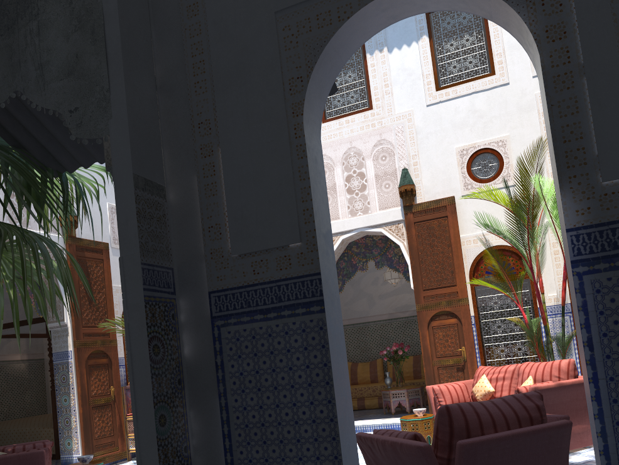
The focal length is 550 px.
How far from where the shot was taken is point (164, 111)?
210cm

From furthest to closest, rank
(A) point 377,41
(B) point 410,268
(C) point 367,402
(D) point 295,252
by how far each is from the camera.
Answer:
(C) point 367,402, (A) point 377,41, (B) point 410,268, (D) point 295,252

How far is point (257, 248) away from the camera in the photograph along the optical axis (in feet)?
6.05

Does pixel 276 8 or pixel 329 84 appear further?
pixel 276 8

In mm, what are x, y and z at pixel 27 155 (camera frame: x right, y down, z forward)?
(-1571, -419, 3157)

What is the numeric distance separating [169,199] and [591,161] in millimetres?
1361

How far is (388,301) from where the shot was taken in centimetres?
867

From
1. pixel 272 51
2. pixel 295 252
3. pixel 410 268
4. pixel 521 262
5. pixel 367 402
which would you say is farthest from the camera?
pixel 367 402

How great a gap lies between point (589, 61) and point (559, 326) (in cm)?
467

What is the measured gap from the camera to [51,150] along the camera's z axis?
10.1 feet

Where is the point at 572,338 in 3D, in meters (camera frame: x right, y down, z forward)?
(2.44, 0.98, 5.03)

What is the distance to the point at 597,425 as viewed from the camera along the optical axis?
1.39 metres

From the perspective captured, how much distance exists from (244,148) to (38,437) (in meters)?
5.92

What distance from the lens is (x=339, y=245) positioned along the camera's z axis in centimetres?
670

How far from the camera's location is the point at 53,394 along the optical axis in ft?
20.6

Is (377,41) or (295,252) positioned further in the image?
(377,41)

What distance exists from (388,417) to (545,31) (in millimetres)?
5786

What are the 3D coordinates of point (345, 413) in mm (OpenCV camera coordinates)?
(108, 532, 1570)

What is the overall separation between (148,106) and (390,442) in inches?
64.5

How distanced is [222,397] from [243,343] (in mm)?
199

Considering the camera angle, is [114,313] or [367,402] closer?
[114,313]

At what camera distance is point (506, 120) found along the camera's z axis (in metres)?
6.22

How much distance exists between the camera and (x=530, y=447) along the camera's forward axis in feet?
7.02
